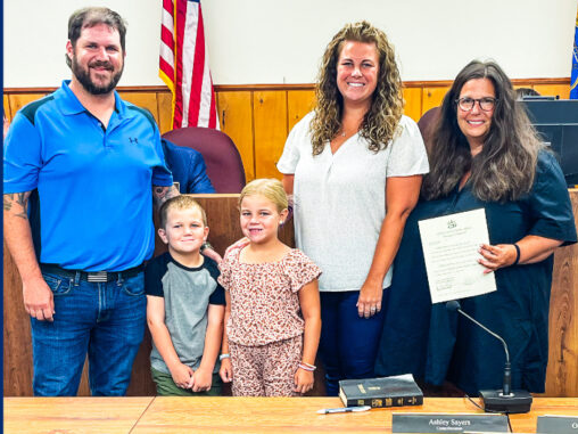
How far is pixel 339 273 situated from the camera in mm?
1980

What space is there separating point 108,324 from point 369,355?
0.84m

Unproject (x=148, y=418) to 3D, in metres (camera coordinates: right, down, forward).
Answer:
(-0.33, 0.47, 1.45)

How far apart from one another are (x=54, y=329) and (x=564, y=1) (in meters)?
4.20

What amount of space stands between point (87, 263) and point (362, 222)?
85 cm

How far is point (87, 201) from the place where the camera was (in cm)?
184

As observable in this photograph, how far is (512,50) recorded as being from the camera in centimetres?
454

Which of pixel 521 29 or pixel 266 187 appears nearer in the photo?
pixel 266 187

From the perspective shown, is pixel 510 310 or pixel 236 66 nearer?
pixel 510 310

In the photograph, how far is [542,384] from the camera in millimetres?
1928

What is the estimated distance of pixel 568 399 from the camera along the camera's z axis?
1559 mm

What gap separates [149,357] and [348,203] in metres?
0.95

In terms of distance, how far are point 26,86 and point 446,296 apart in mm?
3961

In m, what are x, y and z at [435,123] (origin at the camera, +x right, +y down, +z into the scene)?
(0.48, -0.30, 2.03)

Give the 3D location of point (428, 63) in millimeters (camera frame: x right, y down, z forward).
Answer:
(1020, -1124, 4555)

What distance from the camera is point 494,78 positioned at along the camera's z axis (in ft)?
6.12

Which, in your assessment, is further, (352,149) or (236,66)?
(236,66)

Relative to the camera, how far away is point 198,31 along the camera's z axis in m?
4.42

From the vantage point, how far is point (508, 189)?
1808 mm

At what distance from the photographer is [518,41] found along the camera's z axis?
4.53m

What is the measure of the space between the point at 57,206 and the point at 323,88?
919 mm
